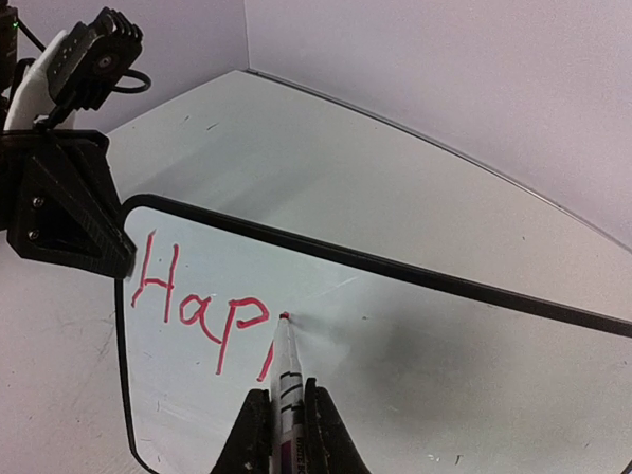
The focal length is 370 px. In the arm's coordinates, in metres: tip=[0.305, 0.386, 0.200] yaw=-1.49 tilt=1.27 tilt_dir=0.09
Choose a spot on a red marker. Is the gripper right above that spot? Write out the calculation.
Red marker: pixel (287, 363)
Going straight down, the gripper lands: below the image
Error right in the image ~ -0.002 m
Error up in the image ~ 0.015 m
Image right, in the arm's axes = (cos(yaw), sin(yaw)) = (cos(-1.49), sin(-1.49)) = (0.081, -0.997)
Image up, in the arm's axes = (-sin(yaw), cos(yaw)) = (0.997, 0.081)
Move = error right * image right + error up * image up = -0.002 * (0.081, -0.997) + 0.015 * (0.997, 0.081) = (0.015, 0.003) m
Goal = tip + move = (0.305, 0.386) + (0.015, 0.003) = (0.320, 0.389) m
Distance to move = sqrt(0.015**2 + 0.003**2) = 0.015 m
Lined up (within 0.02 m)? 0.015 < 0.02, so yes
